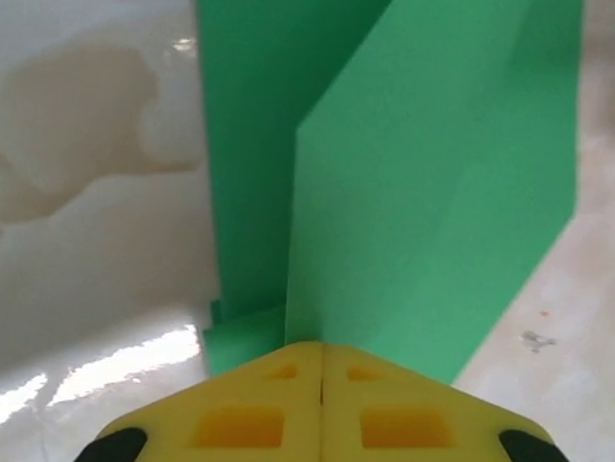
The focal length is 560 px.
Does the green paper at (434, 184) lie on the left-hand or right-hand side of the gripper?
Easy: right.
